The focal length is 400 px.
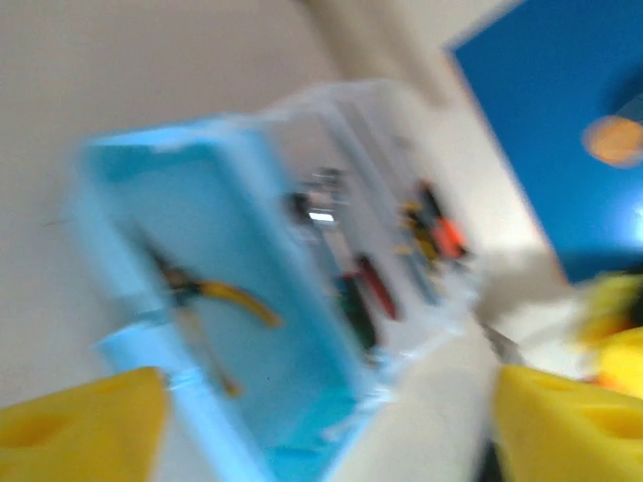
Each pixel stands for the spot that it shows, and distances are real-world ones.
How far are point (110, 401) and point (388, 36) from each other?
65.7cm

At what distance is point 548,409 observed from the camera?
0.07 meters

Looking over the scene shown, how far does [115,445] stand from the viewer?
7.3 centimetres

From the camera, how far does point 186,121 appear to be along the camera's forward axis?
37.1 centimetres

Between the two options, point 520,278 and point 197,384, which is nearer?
point 197,384

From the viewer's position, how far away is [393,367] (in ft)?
1.05

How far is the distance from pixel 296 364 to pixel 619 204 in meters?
0.50

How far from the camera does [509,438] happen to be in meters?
0.09

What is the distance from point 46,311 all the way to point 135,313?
5.7 cm

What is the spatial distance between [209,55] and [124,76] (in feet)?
0.36

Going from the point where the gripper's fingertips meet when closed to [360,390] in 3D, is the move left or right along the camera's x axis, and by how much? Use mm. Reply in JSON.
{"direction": "right", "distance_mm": 27}

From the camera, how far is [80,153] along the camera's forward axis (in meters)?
0.22

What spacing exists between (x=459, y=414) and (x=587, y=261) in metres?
0.30

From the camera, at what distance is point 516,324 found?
0.69 meters

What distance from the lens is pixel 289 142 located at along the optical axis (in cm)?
33.4

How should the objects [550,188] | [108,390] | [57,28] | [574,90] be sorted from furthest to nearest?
[550,188]
[574,90]
[57,28]
[108,390]

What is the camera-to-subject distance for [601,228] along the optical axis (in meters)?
0.57

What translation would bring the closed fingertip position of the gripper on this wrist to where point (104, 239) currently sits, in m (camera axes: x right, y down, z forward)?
(-0.126, -0.035, 0.132)

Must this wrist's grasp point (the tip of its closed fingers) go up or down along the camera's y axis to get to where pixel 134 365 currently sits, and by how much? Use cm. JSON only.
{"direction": "down", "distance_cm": 4.5}

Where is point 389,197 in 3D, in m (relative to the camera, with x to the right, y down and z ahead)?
(0.060, -0.039, 0.354)

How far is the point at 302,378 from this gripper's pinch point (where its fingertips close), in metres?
0.28

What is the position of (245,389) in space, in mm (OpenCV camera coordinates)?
(-62, 120, 319)

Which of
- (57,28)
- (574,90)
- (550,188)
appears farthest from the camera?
(550,188)

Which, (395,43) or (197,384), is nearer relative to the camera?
(197,384)

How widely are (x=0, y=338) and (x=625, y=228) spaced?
27.45 inches

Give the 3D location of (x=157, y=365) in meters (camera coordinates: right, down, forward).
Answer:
(-0.099, 0.075, 0.236)

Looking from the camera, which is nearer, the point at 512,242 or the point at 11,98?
the point at 11,98
